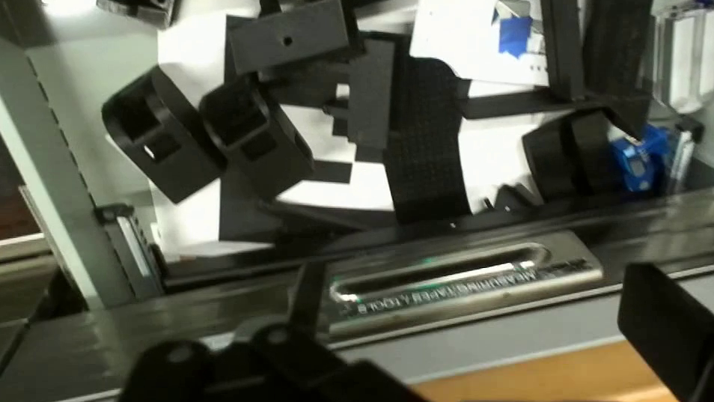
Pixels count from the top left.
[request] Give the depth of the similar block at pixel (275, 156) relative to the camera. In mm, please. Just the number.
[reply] 390
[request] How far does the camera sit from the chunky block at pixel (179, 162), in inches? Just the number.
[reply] 15.1
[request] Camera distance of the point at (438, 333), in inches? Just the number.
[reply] 12.8
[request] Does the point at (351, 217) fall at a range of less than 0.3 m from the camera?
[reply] No
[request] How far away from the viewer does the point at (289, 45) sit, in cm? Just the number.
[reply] 35.3
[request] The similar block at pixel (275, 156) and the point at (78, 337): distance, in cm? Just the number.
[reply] 18.0
